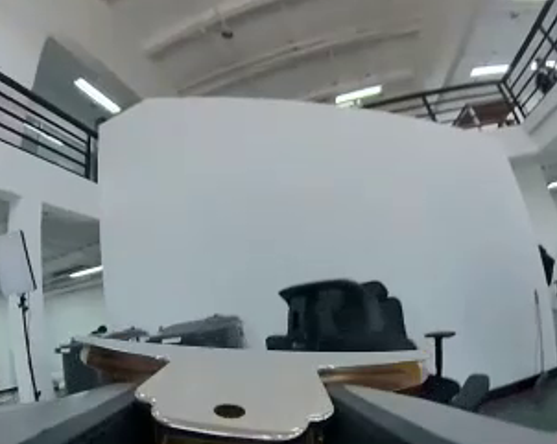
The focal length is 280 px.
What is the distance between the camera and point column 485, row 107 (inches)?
Approximately 154 in.
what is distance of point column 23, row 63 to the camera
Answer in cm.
Approximately 224 cm.
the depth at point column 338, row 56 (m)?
Approximately 5.63 m.
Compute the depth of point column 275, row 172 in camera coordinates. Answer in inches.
Approximately 94 in.
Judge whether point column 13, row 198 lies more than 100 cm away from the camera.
Yes.
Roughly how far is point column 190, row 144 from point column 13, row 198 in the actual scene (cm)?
Approximately 181 cm.
